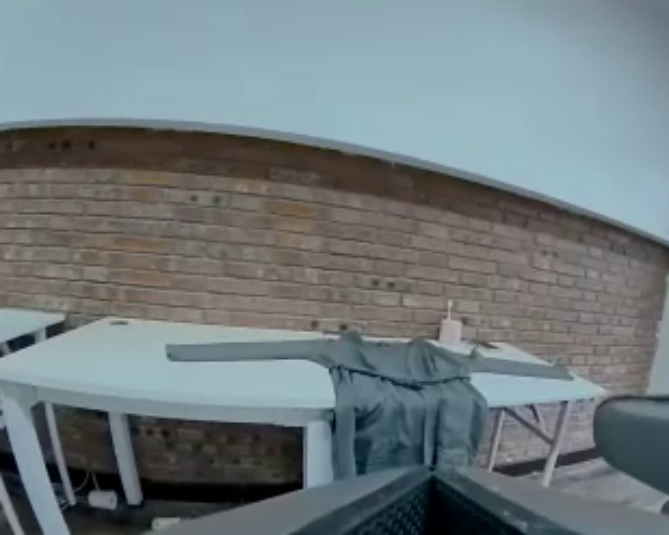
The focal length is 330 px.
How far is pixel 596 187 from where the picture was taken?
1169mm

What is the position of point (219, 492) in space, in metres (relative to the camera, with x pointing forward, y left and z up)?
(1.212, 0.537, -0.918)

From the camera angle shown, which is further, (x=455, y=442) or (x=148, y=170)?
(x=148, y=170)

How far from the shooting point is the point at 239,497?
1.22 m

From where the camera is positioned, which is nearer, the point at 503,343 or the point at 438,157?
the point at 438,157

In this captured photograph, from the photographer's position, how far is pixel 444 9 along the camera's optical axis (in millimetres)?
1101

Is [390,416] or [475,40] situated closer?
[390,416]

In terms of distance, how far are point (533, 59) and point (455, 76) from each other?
42.4cm

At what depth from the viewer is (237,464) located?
4.001ft

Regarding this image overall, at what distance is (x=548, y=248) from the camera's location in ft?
4.26

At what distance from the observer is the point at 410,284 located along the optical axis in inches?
49.35

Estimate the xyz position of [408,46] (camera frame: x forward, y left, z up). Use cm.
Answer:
(109.7, -22.7, 82.9)

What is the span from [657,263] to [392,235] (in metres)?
1.71

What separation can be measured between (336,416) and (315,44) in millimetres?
1168

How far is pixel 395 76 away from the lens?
3.592 feet

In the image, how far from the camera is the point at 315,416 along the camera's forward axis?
0.63 m

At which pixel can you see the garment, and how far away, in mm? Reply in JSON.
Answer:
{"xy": [399, 401], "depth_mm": 636}

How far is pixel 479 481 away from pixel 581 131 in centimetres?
165.6
